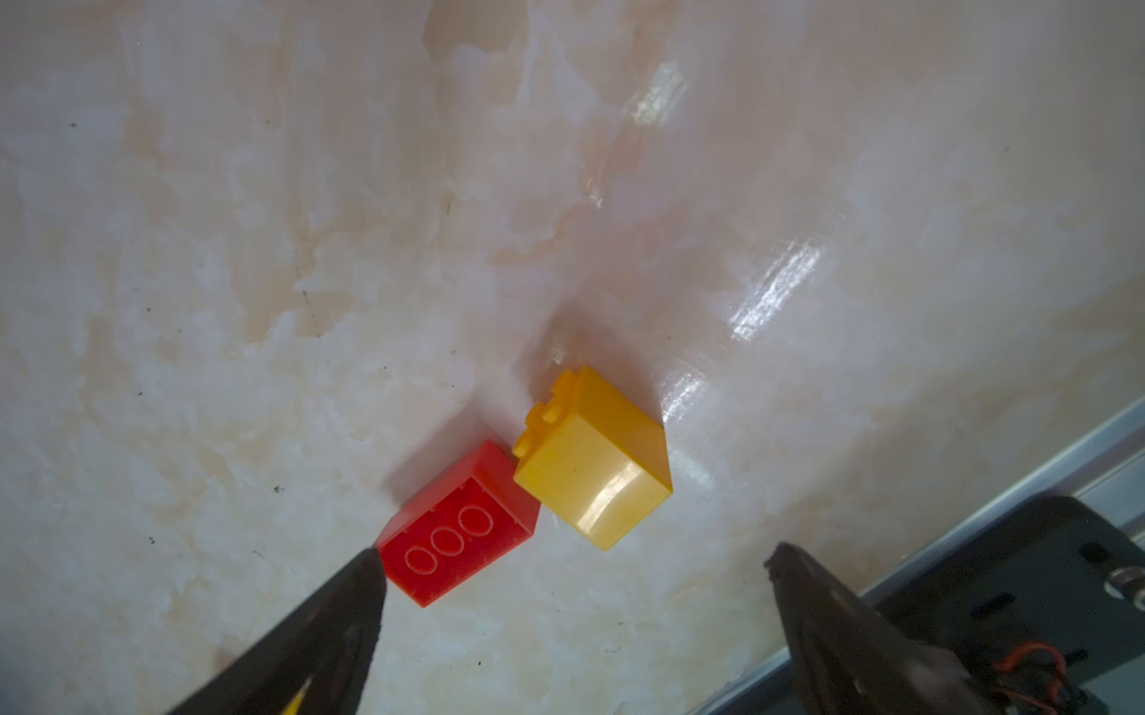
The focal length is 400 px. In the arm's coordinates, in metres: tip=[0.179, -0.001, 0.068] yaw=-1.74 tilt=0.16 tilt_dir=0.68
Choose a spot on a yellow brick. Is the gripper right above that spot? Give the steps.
Yellow brick: at (594, 457)
Going straight down, the gripper lands at: (587, 491)
Error right in the picture ~ 0.002 m
Error up in the picture ~ 0.012 m
Picture right, in the arm's axes = (cos(yaw), sin(yaw)) = (cos(-1.74), sin(-1.74)) = (-0.168, -0.986)
Picture up, in the arm's axes = (-sin(yaw), cos(yaw)) = (0.986, -0.168)
Move = error right * picture right + error up * picture up = 0.002 * (-0.168, -0.986) + 0.012 * (0.986, -0.168) = (0.011, -0.004) m
Goal = tip + move = (0.179, -0.001) + (0.011, -0.004) = (0.190, -0.005) m
Distance to move = sqrt(0.011**2 + (-0.004)**2) = 0.012 m
Lined up (within 0.02 m)? 0.012 < 0.02, so yes
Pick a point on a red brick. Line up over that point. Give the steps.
Red brick: at (460, 532)
Going straight down, the gripper lands at: (587, 491)
Error right in the picture ~ -0.048 m
Error up in the picture ~ -0.030 m
Picture right, in the arm's axes = (cos(yaw), sin(yaw)) = (cos(-1.74), sin(-1.74)) = (-0.168, -0.986)
Picture up, in the arm's axes = (-sin(yaw), cos(yaw)) = (0.986, -0.168)
Move = error right * picture right + error up * picture up = -0.048 * (-0.168, -0.986) + (-0.030) * (0.986, -0.168) = (-0.022, 0.052) m
Goal = tip + move = (0.179, -0.001) + (-0.022, 0.052) = (0.157, 0.051) m
Distance to move = sqrt((-0.022)**2 + 0.052**2) = 0.056 m
Lined up to begin with (within 0.02 m)? 0.056 >= 0.02, so no
